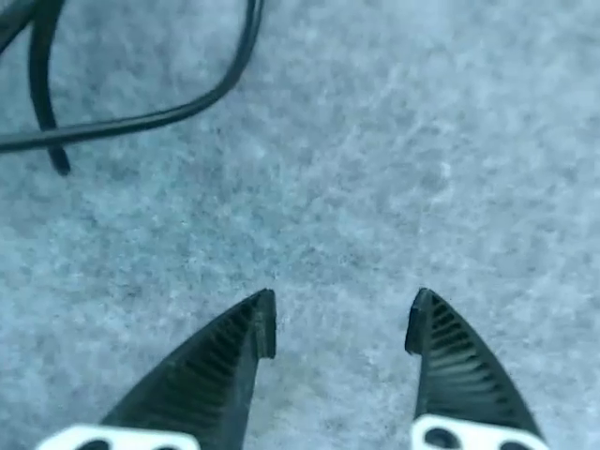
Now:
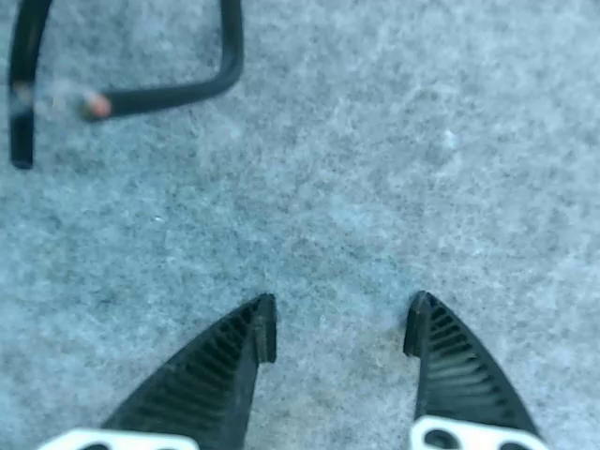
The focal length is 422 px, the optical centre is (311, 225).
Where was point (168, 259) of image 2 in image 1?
[190, 259]
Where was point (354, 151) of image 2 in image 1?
[362, 173]
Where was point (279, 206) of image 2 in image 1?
[292, 217]
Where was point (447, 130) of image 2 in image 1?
[444, 161]
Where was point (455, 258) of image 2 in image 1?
[444, 271]
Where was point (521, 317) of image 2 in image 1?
[500, 327]
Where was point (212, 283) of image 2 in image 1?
[228, 282]
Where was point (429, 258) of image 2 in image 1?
[422, 270]
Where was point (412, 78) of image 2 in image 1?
[416, 114]
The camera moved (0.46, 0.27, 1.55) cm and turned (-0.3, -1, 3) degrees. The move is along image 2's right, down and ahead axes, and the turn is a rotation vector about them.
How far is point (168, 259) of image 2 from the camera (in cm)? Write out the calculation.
Same point in image 1: (190, 259)
Lens distortion: small
Corrected for the turn = (190, 259) rotated by (0.3, 1, -3) degrees = (200, 263)
Disparity in x = 200 - 168 = 32 px
Pixels from centre = 200 - 311 = -111 px
Depth = (focal length * move right - pixels from centre * move ahead) / disparity = (422 * 0.46 - (-111) * 1.55) / 32 = (194.12 - (-172.05)) / 32 = 366.17 / 32 = 11.4 cm
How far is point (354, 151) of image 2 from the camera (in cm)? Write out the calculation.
Same point in image 1: (362, 173)
Lens distortion: small
Corrected for the turn = (362, 173) rotated by (0.3, 1, -3) degrees = (367, 168)
Disparity in y = 168 - 151 = 17 px
Pixels from centre = 168 - 225 = -57 px
Depth = (focal length * move down - pixels from centre * move ahead) / disparity = (422 * 0.27 - (-57) * 1.55) / 17 = (113.94 - (-88.35)) / 17 = 202.29 / 17 = 11.9 cm
